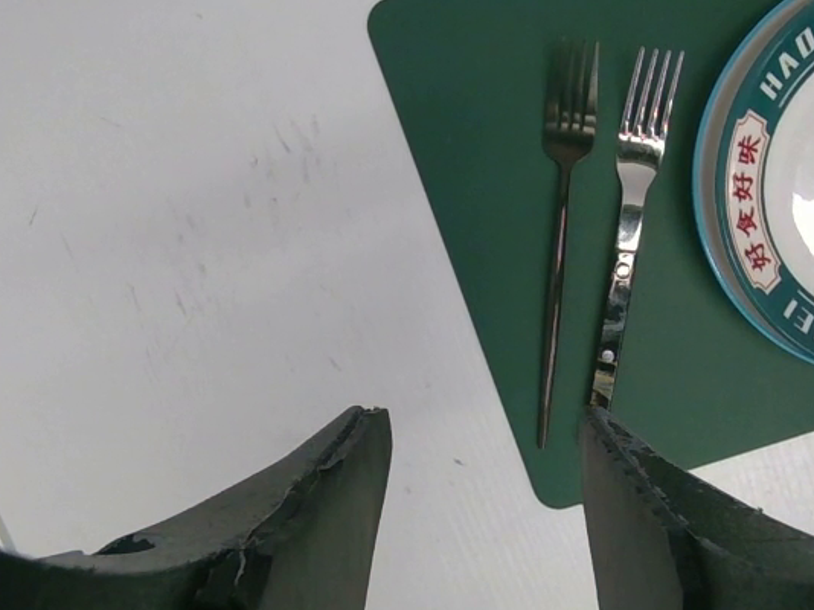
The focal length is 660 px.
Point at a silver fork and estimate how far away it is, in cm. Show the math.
Pixel: (573, 89)
Opposite edges: (544, 444), (576, 46)
Span in the image = sqrt((576 - 544)**2 + (444 - 46)**2) = 399 px
Actual span ~ 21.8 cm
Depth = focal length * actual span / span in the image = 660 * 21.8 / 399 = 36.1 cm
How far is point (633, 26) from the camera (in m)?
0.34
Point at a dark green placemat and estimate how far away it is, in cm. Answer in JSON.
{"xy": [717, 395], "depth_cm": 36.9}
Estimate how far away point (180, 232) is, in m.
0.38
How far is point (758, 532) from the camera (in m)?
0.08
